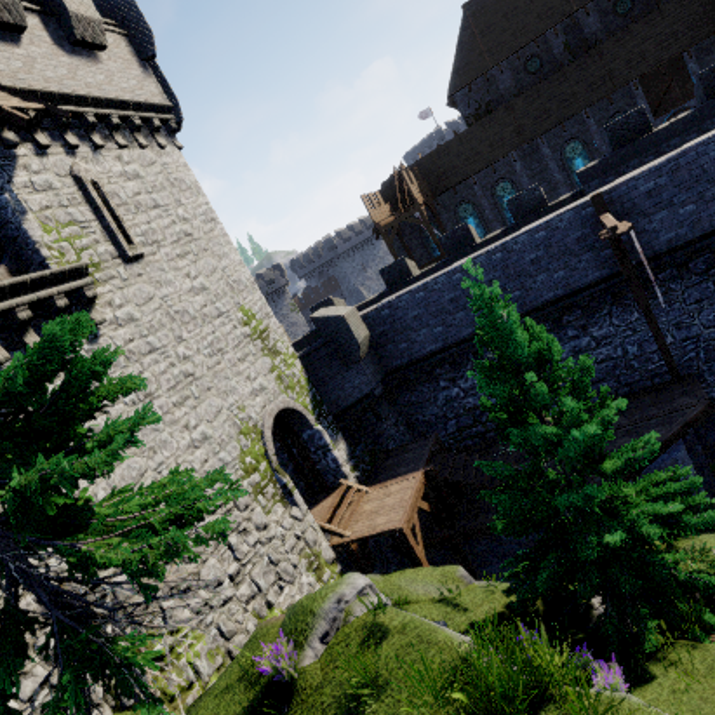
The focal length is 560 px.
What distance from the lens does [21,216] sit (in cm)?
1155

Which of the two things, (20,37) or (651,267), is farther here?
(651,267)

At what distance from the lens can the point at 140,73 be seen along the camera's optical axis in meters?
17.7

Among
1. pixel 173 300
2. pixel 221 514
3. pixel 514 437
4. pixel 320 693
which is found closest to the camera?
pixel 320 693

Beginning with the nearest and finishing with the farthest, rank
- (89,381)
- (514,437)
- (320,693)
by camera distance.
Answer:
(89,381) → (320,693) → (514,437)

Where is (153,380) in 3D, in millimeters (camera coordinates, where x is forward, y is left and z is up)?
(13254, 5059, -583)

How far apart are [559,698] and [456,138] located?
43.8 metres

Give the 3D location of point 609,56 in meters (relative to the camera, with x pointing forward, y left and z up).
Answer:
(40.17, -16.26, 19.60)

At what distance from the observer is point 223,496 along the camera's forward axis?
562 cm

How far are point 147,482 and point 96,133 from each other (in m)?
9.97

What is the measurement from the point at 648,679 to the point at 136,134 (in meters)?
18.1

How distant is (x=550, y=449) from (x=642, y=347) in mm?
11983

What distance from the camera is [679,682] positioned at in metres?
9.11

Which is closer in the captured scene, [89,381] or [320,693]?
[89,381]

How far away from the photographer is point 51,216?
1254 centimetres

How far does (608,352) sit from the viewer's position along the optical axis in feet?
68.7

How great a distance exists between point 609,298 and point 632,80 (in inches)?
1018

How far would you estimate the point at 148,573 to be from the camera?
4.97 meters

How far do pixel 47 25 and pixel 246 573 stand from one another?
49.7ft

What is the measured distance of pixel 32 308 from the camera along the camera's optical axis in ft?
36.1

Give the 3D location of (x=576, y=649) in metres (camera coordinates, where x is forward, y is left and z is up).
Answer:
(10.10, -3.87, -5.26)

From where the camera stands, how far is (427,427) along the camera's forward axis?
23795 millimetres

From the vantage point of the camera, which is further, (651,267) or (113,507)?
(651,267)
